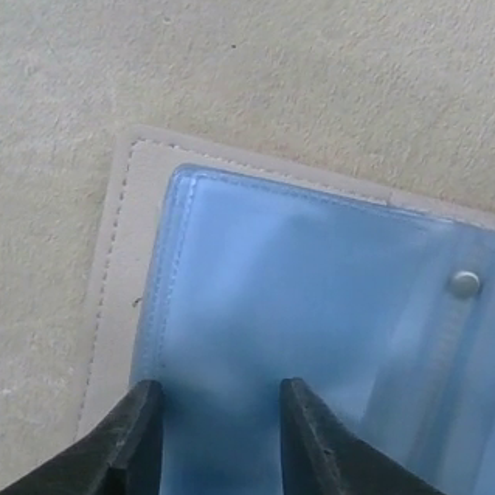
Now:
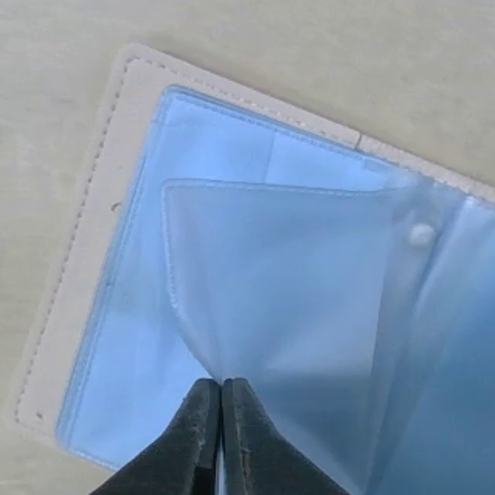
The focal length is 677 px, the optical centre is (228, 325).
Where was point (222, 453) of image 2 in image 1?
on the gripper
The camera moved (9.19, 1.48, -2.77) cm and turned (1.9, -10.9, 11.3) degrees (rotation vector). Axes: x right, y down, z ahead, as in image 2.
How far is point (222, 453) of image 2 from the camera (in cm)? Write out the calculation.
Same point in image 1: it moves with the camera, so can't triangulate
Depth by eye: about 10.6 cm
